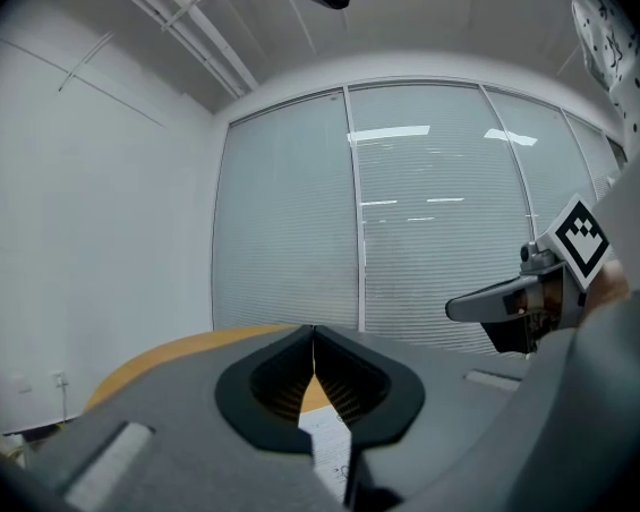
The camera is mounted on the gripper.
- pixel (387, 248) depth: 0.879 meters.
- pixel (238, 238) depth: 1.136 meters.
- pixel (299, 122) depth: 1.051 meters.
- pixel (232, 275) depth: 1.138 meters.
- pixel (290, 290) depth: 1.019 meters.
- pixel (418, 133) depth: 0.831 meters.
